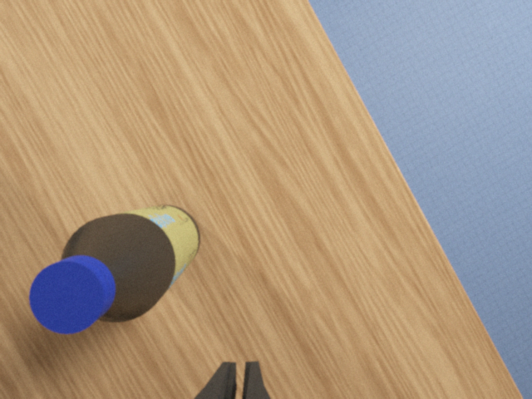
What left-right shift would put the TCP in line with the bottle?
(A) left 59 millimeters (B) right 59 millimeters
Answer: A
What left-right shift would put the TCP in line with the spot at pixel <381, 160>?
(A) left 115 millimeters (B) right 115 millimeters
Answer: B
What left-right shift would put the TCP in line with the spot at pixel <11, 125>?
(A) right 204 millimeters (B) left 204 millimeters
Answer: B
